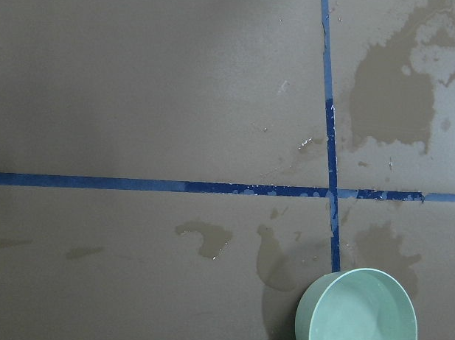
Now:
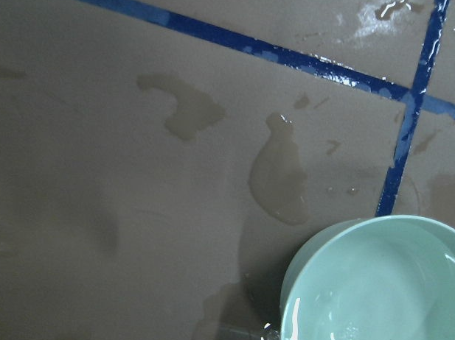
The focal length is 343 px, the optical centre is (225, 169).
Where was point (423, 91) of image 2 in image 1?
[336, 187]
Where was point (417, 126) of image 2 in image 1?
[338, 208]
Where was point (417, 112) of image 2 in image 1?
[336, 200]
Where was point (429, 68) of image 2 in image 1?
[335, 173]
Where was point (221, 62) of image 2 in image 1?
[222, 203]
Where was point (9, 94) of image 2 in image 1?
[94, 264]
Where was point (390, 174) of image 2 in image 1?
[332, 241]
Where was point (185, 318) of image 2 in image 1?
out of view
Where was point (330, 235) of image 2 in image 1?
[317, 293]
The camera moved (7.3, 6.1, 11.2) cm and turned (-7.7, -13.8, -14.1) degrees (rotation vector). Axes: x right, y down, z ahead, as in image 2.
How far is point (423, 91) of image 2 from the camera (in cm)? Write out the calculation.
Same point in image 1: (336, 187)
Lens distortion: small
Corrected for the turn = (336, 187) rotated by (7.7, 13.8, 14.1) degrees = (433, 181)
Disparity in y = 181 - 91 = 90 px
Pixels from centre = 181 - 169 = 12 px
Depth = (focal length * move down - pixels from centre * move ahead) / disparity = (343 * 6.1 - 12 * 11.2) / 90 = (2092.3 - 134.4) / 90 = 1957.9 / 90 = 21.8 cm
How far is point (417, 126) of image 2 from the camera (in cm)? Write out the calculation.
Same point in image 1: (338, 208)
Lens distortion: small
Corrected for the turn = (338, 208) rotated by (7.7, 13.8, 14.1) degrees = (428, 204)
Disparity in y = 204 - 126 = 78 px
Pixels from centre = 204 - 169 = 35 px
Depth = (focal length * move down - pixels from centre * move ahead) / disparity = (343 * 6.1 - 35 * 11.2) / 78 = (2092.3 - 392) / 78 = 1700.3 / 78 = 21.8 cm
